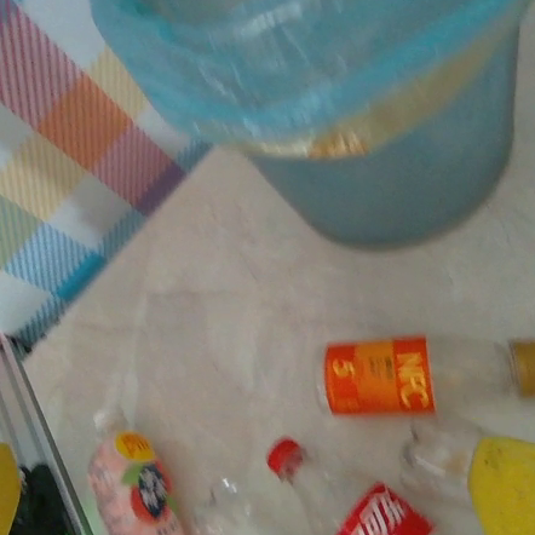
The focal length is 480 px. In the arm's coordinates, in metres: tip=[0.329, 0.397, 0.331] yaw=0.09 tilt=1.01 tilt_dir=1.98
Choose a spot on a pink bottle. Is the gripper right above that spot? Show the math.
Pink bottle: at (127, 478)
Where the gripper would land: (435, 511)
Error right in the image ≈ -0.244 m
Error up in the image ≈ 0.030 m
Image right, in the arm's axes = (cos(yaw), sin(yaw)) = (cos(0.09), sin(0.09)) = (0.996, 0.090)
Image up, in the arm's axes = (-sin(yaw), cos(yaw)) = (-0.090, 0.996)
Move = error right × image right + error up × image up = -0.244 × (0.996, 0.090) + 0.030 × (-0.090, 0.996) = (-0.246, 0.008) m
New position = tip + move = (0.329, 0.397) + (-0.246, 0.008) = (0.083, 0.405) m
Distance to move = √((-0.246)² + 0.008²) = 0.246 m
Lined up (within 0.02 m)? 0.246 ≥ 0.02, so no
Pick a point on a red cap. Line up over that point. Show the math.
Red cap: at (286, 453)
Where the gripper would land: (435, 511)
Error right in the image ≈ -0.100 m
Error up in the image ≈ 0.043 m
Image right, in the arm's axes = (cos(yaw), sin(yaw)) = (cos(0.09), sin(0.09)) = (0.996, 0.090)
Image up, in the arm's axes = (-sin(yaw), cos(yaw)) = (-0.090, 0.996)
Move = error right × image right + error up × image up = -0.100 × (0.996, 0.090) + 0.043 × (-0.090, 0.996) = (-0.103, 0.034) m
New position = tip + move = (0.329, 0.397) + (-0.103, 0.034) = (0.226, 0.431) m
Distance to move = √((-0.103)² + 0.034²) = 0.108 m
Already lined up (within 0.02 m)? 0.108 ≥ 0.02, so no
